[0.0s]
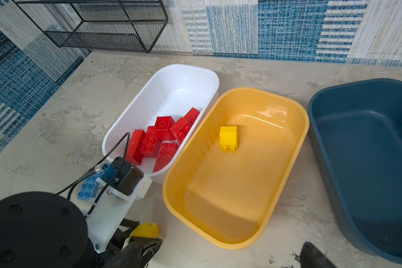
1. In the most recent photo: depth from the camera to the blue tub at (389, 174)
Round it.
0.29 m, roughly.
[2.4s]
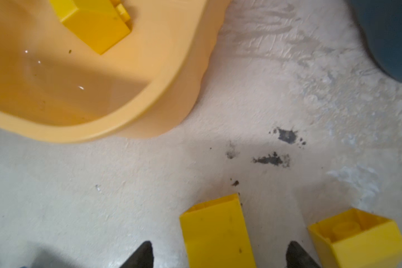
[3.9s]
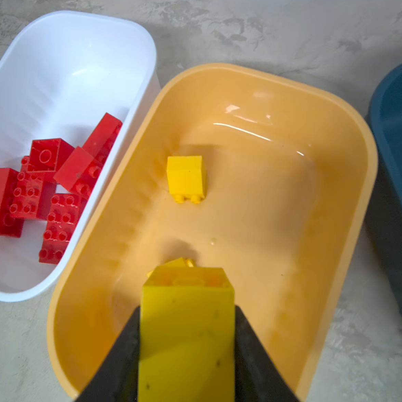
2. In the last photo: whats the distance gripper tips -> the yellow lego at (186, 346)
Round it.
I estimate 0.02 m.
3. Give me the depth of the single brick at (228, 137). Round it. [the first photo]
Estimated at 0.35 m.
